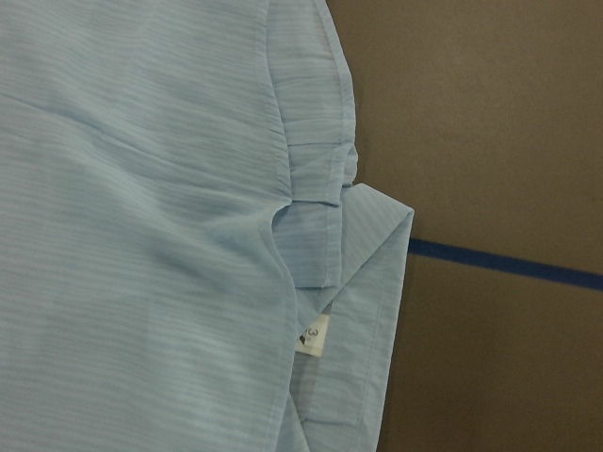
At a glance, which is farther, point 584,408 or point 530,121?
point 530,121

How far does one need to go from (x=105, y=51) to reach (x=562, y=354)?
360 mm

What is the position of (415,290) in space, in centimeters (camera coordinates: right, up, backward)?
(6.9, -4.0, -26.7)

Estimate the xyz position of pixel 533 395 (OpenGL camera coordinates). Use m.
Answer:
(0.133, -0.098, -0.250)

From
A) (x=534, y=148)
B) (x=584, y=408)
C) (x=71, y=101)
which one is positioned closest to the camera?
(x=584, y=408)

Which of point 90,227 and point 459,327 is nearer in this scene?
point 459,327

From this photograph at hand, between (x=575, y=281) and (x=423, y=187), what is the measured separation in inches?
4.16

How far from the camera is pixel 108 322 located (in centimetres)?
27.1

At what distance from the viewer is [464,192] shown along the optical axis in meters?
0.278

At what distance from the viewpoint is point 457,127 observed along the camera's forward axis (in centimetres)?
28.7

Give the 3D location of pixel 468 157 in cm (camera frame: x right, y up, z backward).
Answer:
(10.8, 4.3, -28.2)

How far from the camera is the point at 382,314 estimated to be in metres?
0.264

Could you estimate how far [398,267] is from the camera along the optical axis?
0.883 ft

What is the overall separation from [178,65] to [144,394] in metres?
0.219

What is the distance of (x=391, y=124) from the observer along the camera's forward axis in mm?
290

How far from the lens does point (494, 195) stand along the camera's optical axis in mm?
276

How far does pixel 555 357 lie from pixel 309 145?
0.644 ft

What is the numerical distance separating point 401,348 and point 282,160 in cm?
14.0

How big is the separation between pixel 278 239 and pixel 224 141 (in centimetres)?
7.6

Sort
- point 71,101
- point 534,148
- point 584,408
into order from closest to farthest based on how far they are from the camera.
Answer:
point 584,408
point 534,148
point 71,101

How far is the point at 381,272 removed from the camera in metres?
0.269

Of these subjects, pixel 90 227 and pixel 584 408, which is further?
pixel 90 227

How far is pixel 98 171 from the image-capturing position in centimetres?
28.7
